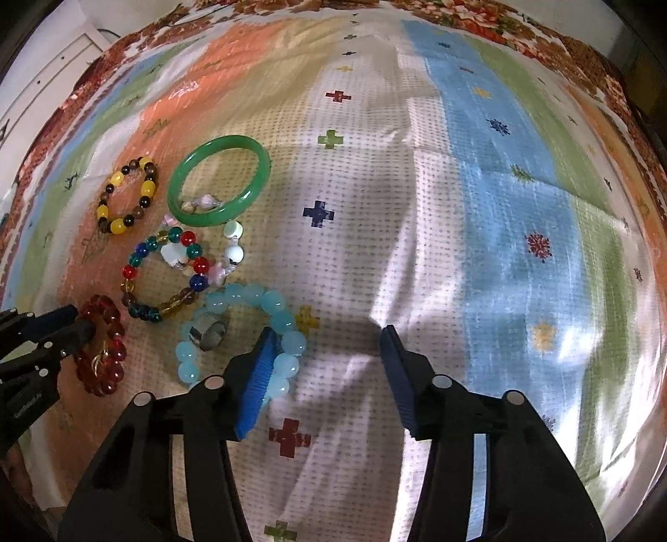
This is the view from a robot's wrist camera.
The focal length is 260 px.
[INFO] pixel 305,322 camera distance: 12 centimetres
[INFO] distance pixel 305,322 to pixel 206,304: 5 centimetres
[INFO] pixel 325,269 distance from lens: 13 centimetres
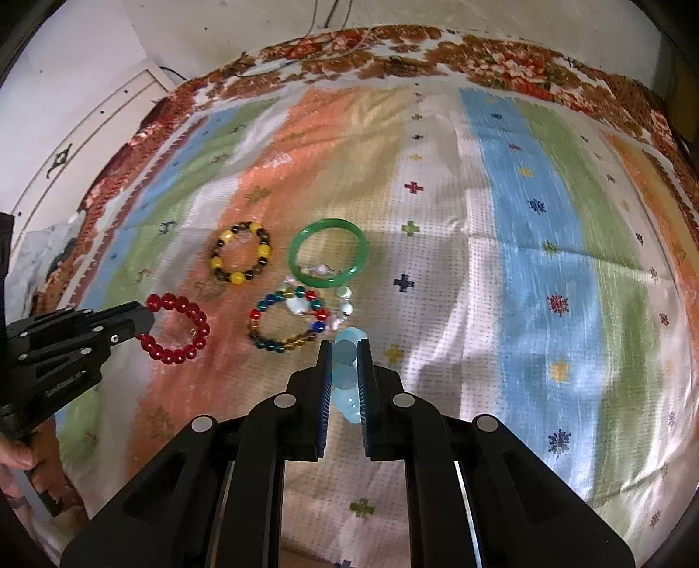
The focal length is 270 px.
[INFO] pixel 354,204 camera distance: 27 centimetres
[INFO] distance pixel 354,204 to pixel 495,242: 14 centimetres
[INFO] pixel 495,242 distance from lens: 22 centimetres
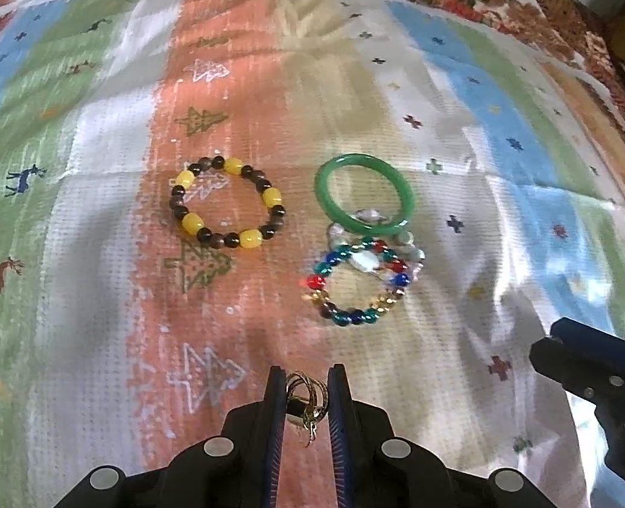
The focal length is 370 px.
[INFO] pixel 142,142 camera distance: 26 centimetres
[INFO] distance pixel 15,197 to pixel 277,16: 36 centimetres
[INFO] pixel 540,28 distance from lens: 68 centimetres
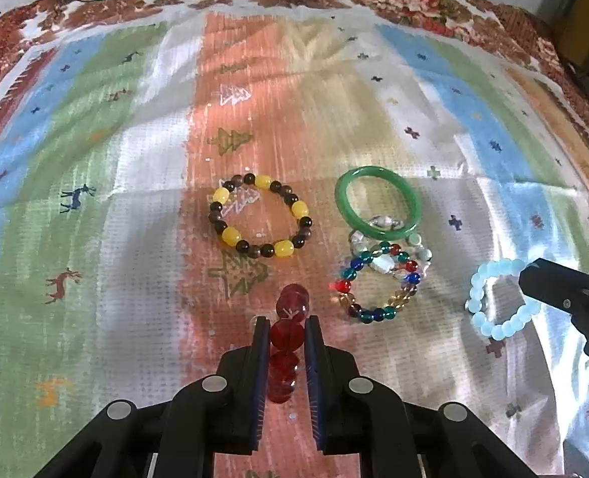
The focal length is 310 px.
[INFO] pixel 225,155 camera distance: 26 centimetres
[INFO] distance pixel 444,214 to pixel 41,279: 35 centimetres
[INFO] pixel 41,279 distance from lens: 18 centimetres
